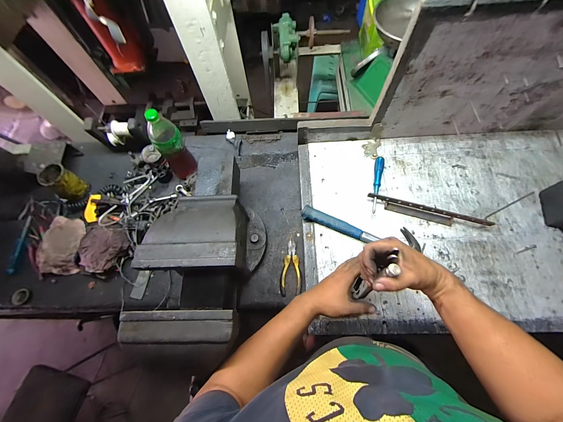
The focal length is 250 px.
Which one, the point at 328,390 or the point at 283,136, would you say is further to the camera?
the point at 283,136

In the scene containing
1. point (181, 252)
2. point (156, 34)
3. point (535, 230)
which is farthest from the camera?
point (156, 34)

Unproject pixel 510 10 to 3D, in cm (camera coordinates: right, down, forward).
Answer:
(42.2, -36.9, 45.4)

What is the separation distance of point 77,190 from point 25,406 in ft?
2.393

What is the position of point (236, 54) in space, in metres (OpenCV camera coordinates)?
(-0.188, -0.653, 1.033)

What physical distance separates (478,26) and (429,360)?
0.960 m

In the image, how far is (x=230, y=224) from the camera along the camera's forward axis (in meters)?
0.502

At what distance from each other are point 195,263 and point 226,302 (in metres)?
0.186

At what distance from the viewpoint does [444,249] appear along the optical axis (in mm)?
677

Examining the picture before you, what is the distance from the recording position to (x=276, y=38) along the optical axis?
0.919 m

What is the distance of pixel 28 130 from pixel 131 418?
2093 mm

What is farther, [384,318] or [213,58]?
[213,58]

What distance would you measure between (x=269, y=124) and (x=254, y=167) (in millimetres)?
162

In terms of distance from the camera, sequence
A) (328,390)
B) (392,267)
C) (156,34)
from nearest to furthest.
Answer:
(328,390) → (392,267) → (156,34)

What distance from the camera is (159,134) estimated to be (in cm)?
67.5

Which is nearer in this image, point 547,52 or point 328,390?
point 328,390

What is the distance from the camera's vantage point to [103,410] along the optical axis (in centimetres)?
115.7

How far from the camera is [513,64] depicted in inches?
22.09

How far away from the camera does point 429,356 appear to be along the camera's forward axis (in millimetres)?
852

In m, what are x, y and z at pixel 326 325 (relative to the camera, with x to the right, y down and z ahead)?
(0.116, 0.292, 0.628)

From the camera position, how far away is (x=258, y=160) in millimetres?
864

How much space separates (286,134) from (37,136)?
2.258 meters

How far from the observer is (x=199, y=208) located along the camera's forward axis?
1.865 ft
